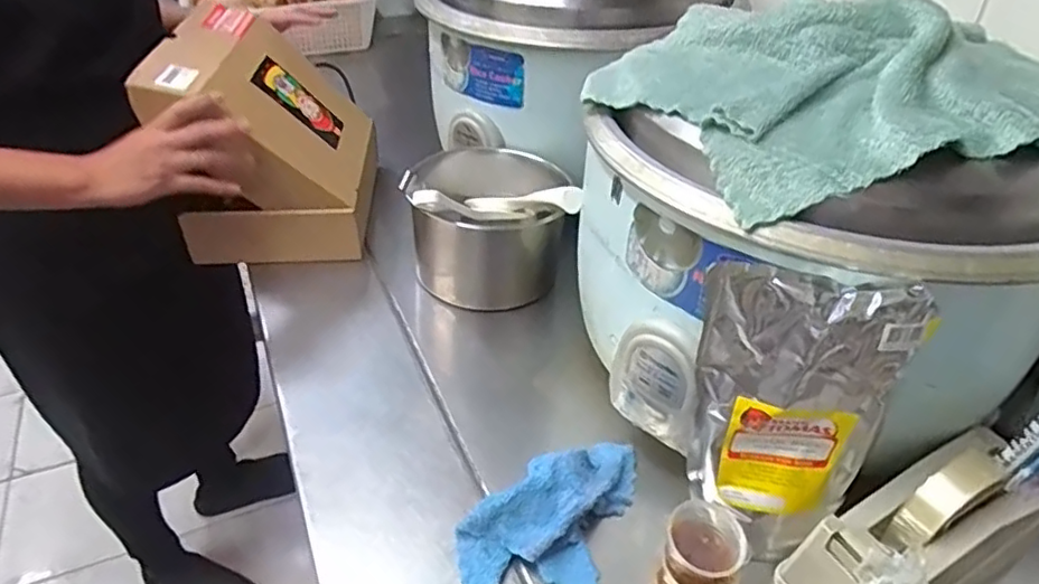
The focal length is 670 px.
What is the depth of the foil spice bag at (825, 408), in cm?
48.5
